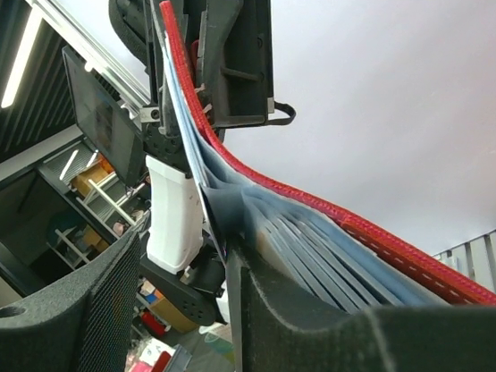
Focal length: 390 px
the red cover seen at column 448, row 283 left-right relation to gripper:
right
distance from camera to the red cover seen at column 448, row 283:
9.1 cm
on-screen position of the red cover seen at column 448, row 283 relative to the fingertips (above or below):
below
